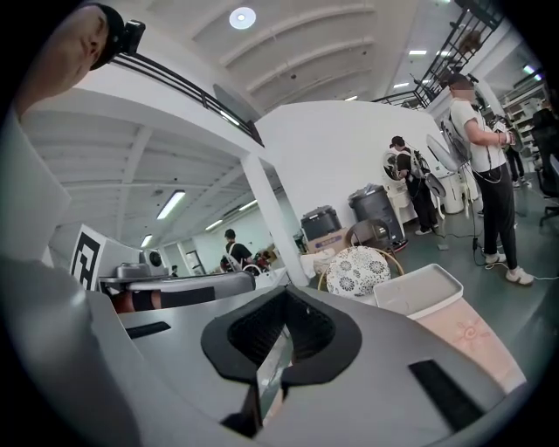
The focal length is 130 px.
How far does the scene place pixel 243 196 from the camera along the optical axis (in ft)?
14.73

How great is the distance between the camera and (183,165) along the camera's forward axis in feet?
5.80

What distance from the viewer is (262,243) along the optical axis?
5.08 meters

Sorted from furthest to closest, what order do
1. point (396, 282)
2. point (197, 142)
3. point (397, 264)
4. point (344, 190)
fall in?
point (344, 190) → point (197, 142) → point (397, 264) → point (396, 282)

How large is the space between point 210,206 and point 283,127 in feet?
10.37

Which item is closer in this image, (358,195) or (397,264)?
(397,264)

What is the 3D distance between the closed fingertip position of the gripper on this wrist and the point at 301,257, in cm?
112.2

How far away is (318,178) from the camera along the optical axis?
2530mm

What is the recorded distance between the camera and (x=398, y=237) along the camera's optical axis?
1.60 metres

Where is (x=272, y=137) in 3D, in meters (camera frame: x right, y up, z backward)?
(-0.278, 1.965, -2.715)

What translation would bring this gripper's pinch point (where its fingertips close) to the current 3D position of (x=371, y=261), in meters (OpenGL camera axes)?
(0.552, -0.186, -0.615)

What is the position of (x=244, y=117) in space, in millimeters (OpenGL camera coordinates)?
(-1357, 3664, -3762)

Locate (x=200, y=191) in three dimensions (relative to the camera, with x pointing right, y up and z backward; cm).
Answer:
(-203.8, 76.8, -286.1)

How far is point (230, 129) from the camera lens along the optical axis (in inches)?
63.72

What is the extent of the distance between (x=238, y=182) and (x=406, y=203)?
12.194 feet

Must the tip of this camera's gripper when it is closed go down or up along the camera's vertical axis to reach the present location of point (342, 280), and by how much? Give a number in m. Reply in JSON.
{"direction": "down", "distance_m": 0.322}

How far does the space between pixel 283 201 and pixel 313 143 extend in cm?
226.1

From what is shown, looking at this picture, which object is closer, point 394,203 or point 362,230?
point 362,230

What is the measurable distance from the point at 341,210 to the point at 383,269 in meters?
1.95

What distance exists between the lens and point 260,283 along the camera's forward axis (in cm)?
154.9

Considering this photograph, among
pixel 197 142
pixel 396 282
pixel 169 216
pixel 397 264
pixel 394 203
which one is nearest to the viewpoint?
pixel 396 282

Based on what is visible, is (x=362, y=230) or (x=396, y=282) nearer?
(x=396, y=282)

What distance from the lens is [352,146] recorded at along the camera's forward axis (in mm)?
2227

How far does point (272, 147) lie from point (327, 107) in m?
1.52

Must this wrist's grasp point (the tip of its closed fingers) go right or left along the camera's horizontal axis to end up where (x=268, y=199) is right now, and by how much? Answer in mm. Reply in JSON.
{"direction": "left", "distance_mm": 232}

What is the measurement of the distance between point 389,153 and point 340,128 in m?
1.09

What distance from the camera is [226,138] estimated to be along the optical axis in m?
1.45
